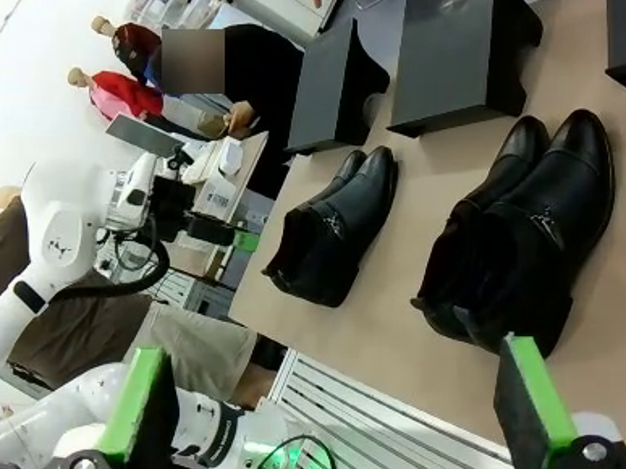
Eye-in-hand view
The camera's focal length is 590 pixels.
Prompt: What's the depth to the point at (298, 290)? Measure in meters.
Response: about 0.888 meters

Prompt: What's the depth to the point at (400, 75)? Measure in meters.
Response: about 0.870 meters

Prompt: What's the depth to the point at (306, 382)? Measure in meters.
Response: about 1.141 meters

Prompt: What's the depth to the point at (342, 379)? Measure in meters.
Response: about 1.047 meters

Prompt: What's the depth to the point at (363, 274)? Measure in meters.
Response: about 0.885 meters

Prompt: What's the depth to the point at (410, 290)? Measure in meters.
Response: about 0.764 meters

